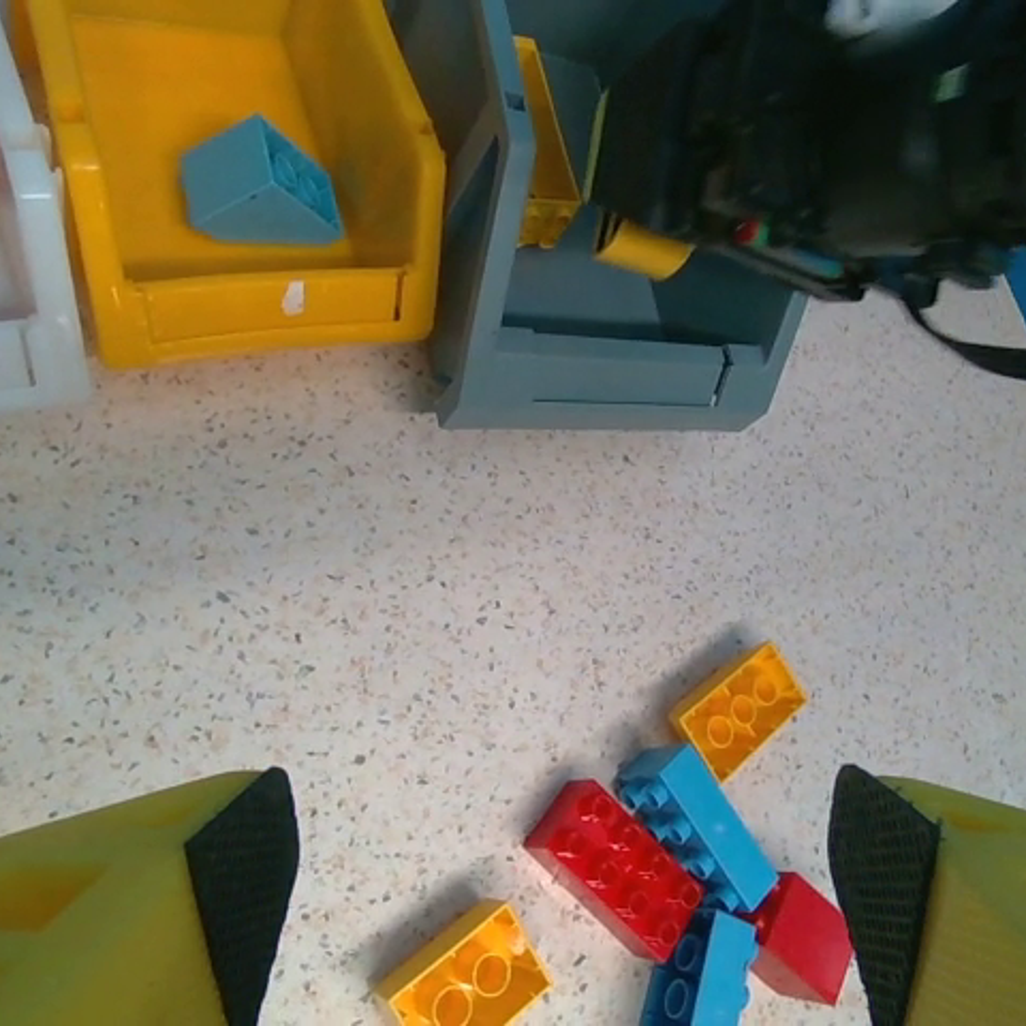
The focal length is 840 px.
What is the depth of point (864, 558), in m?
0.445
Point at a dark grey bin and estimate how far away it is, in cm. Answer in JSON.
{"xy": [597, 383], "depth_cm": 33.1}
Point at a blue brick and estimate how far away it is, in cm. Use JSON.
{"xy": [259, 180], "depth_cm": 30.6}
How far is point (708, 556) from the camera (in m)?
0.395
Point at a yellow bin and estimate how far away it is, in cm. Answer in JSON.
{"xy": [236, 311], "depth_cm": 28.5}
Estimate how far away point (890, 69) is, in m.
0.198
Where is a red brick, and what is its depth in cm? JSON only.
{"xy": [612, 866], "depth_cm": 30.0}
